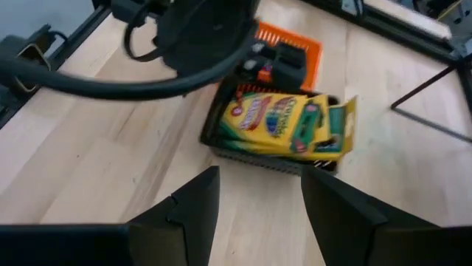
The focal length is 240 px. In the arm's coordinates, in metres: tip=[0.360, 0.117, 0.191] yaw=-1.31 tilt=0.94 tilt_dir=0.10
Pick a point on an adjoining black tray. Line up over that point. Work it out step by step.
Adjoining black tray: pixel (281, 163)
Where the gripper would land: (209, 239)
Gap right in the picture ≈ 0.075 m
Gap up in the picture ≈ 0.079 m
Picture right, in the arm's axes = (cos(yaw), sin(yaw)) = (cos(-1.31), sin(-1.31)) = (0.258, -0.966)
Picture up, in the arm's axes = (-sin(yaw), cos(yaw)) = (0.966, 0.258)
Move = gap right × picture right + gap up × picture up = 0.075 × (0.258, -0.966) + 0.079 × (0.966, 0.258) = (0.096, -0.052) m
New position = tip + move = (0.360, 0.117) + (0.096, -0.052) = (0.456, 0.065) m
Length of the move = √(0.096² + (-0.052)²) = 0.109 m
Already lined up (within 0.02 m)? 0.109 ≥ 0.02, so no
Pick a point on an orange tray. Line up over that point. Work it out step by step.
Orange tray: pixel (271, 33)
Where the gripper would land: (209, 239)
Gap right in the picture ≈ 0.071 m
Gap up in the picture ≈ 0.297 m
Picture right, in the arm's axes = (cos(yaw), sin(yaw)) = (cos(-1.31), sin(-1.31)) = (0.258, -0.966)
Picture up, in the arm's axes = (-sin(yaw), cos(yaw)) = (0.966, 0.258)
Move = gap right × picture right + gap up × picture up = 0.071 × (0.258, -0.966) + 0.297 × (0.966, 0.258) = (0.305, 0.008) m
New position = tip + move = (0.360, 0.117) + (0.305, 0.008) = (0.665, 0.125) m
Length of the move = √(0.305² + 0.008²) = 0.305 m
Already lined up (within 0.02 m)? 0.305 ≥ 0.02, so no
